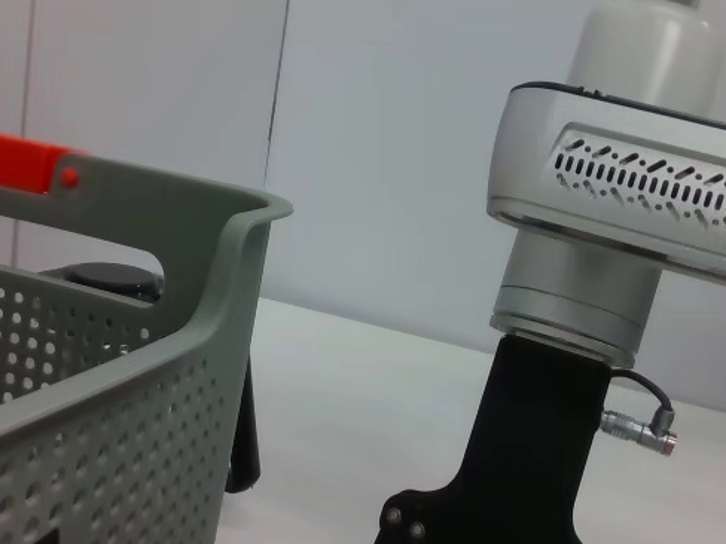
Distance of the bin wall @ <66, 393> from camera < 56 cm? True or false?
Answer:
True
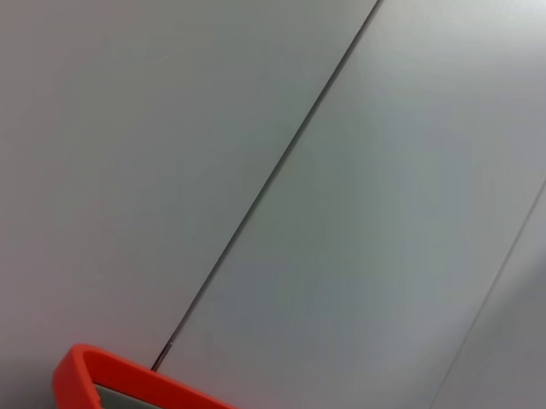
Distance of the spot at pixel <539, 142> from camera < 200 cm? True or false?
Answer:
True
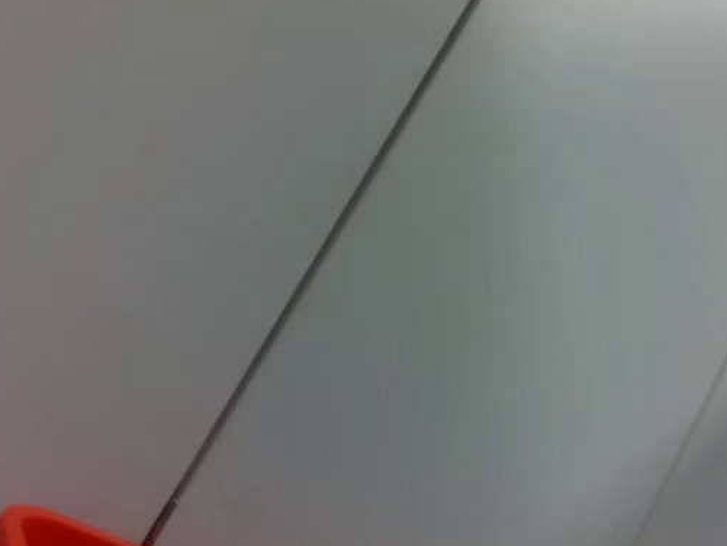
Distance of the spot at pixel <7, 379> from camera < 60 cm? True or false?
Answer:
True
